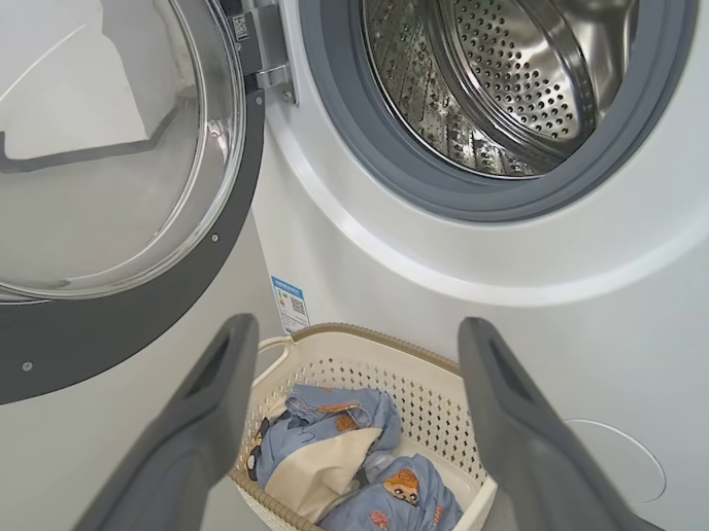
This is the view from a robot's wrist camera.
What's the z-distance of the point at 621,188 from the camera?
0.374 m
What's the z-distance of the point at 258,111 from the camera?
0.522 m
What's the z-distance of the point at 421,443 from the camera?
0.612 m
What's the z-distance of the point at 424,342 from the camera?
0.586 m
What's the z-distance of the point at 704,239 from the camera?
0.337 m
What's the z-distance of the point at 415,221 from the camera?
0.526 m
